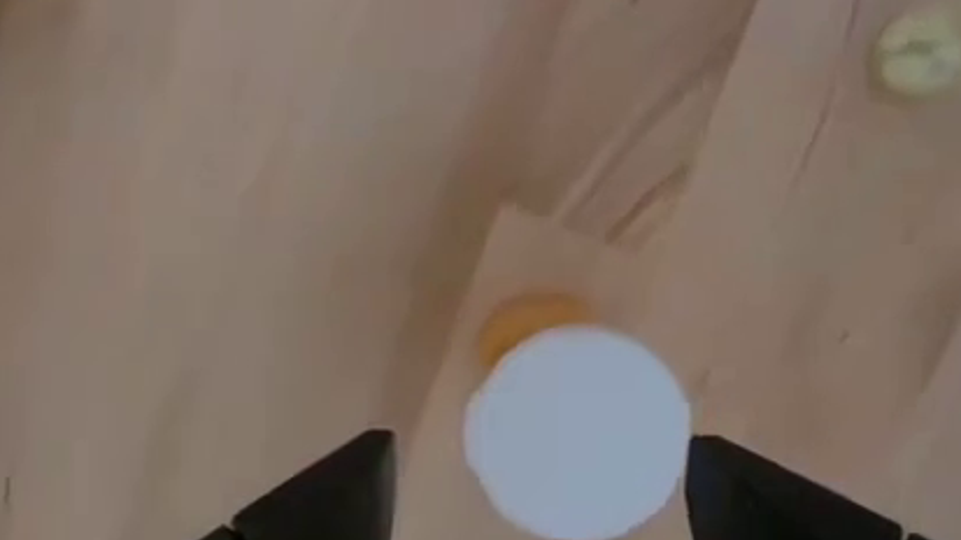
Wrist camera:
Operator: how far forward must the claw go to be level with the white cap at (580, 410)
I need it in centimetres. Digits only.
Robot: 4.2
